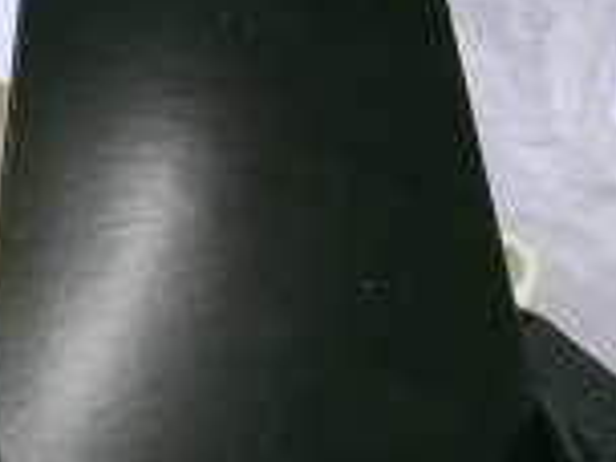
- what's the real distance pixel x=330, y=241 to pixel x=342, y=342
- It's about 1.1 cm.
- what's the real distance pixel x=83, y=362 to pixel x=322, y=22
- It's about 5.4 cm.
- what's the real distance pixel x=464, y=180 to pixel x=605, y=439
- It's about 3.2 cm.
- Pixel x=330, y=241 further away than pixel x=541, y=249?
- Nope
- Estimate the distance from the camera to pixel x=605, y=439.
- Somewhere near 7.7 cm.
- How much distance separates the camera from pixel x=322, y=22?
- It's about 11.3 cm away.
- What's the distance to pixel x=342, y=342 from the camera position?
- It's 8.6 cm away.
